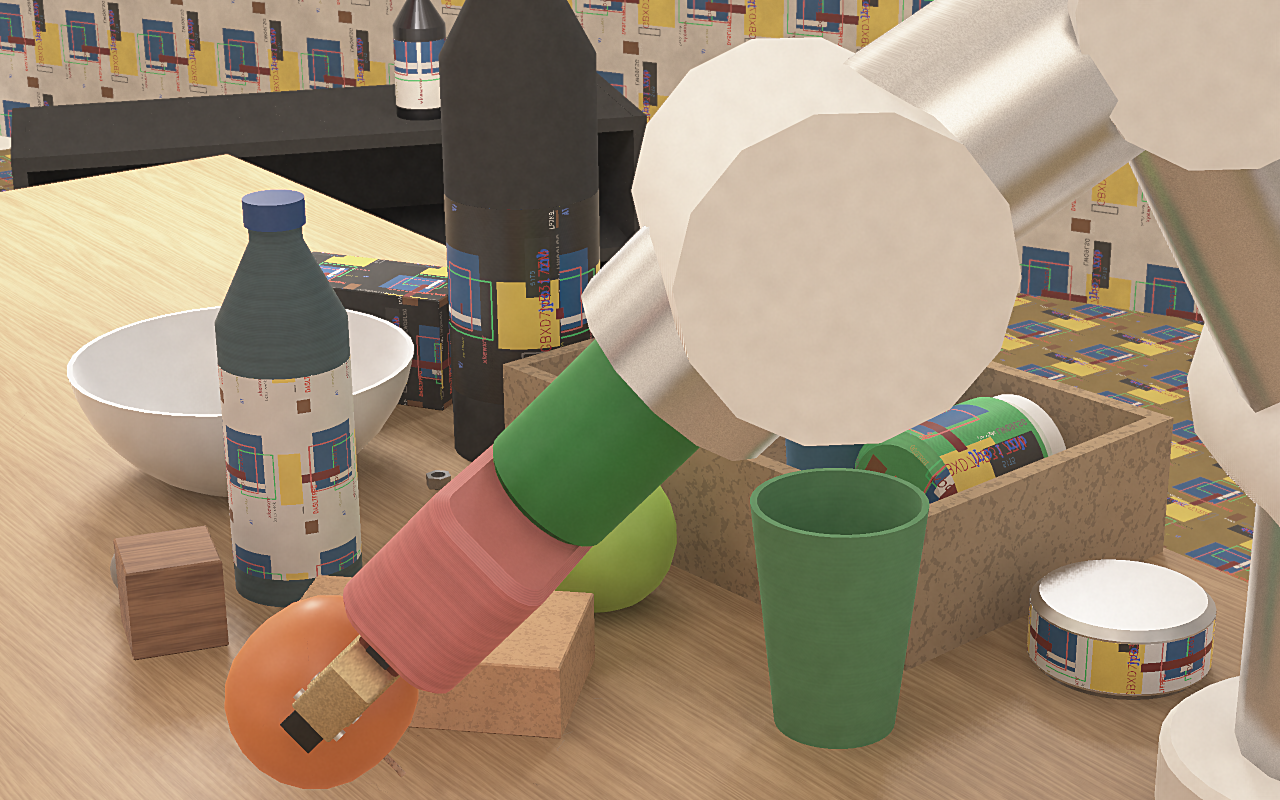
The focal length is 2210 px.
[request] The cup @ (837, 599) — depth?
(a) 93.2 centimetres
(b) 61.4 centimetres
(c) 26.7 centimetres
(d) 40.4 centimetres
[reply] a
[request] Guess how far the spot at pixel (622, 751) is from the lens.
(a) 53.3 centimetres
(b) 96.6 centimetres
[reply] b
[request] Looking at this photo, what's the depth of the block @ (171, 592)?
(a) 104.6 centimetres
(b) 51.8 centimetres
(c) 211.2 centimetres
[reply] a
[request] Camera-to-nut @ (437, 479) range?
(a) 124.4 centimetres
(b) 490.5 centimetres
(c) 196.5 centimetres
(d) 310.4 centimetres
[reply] a
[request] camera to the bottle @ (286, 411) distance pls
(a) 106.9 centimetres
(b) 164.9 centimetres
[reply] a
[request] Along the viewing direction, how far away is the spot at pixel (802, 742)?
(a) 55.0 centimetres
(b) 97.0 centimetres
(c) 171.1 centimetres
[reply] b
